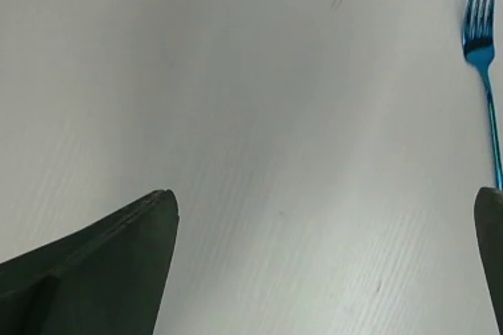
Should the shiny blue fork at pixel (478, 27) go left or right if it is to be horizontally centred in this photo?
left

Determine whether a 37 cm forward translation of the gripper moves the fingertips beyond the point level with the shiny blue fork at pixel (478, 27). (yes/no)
Yes.

